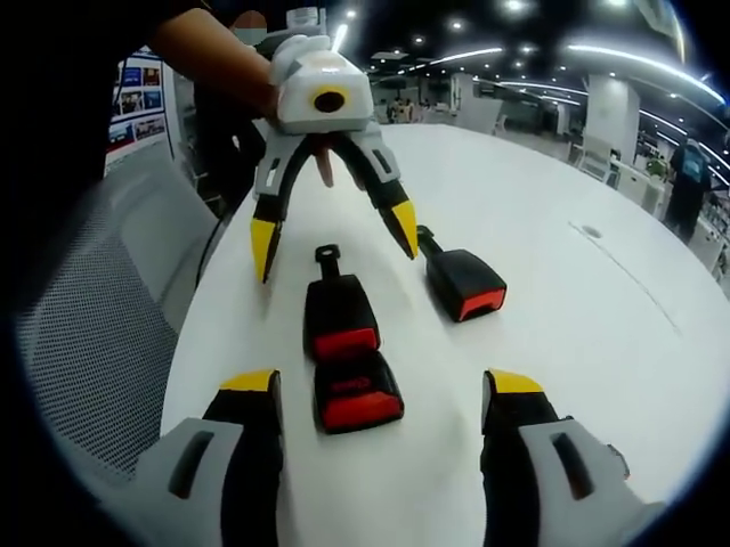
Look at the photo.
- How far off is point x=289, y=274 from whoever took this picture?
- ~26.1 cm
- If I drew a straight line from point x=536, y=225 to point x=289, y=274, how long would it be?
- ~37.4 cm
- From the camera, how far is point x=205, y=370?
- ~16.0 cm
